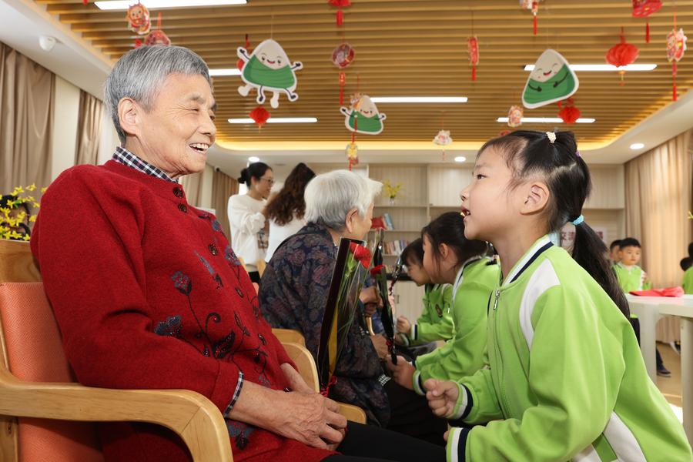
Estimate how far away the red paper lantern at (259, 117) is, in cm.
560.9
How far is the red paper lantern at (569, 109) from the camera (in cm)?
519.5
